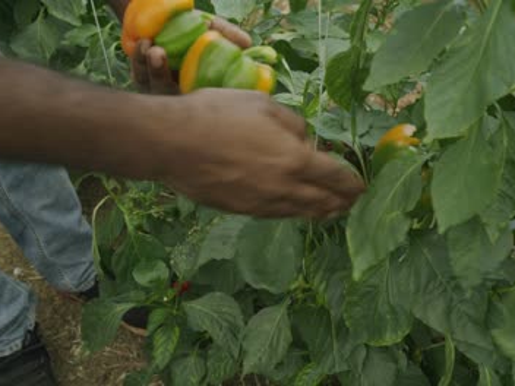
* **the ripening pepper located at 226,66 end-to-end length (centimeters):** 9
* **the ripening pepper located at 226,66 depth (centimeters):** 105
